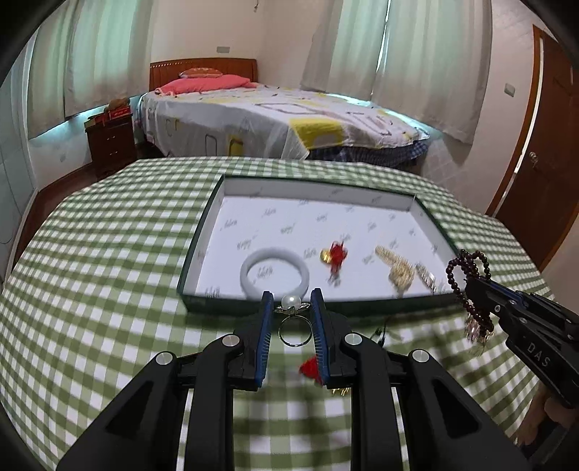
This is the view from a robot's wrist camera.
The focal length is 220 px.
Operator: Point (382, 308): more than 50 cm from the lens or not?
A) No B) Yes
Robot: A)
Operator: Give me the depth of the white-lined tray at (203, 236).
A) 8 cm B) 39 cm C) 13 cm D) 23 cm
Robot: D)
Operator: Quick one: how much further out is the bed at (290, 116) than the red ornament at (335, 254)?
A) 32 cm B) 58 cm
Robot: A)
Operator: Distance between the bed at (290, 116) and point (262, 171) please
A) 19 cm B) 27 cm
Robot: B)
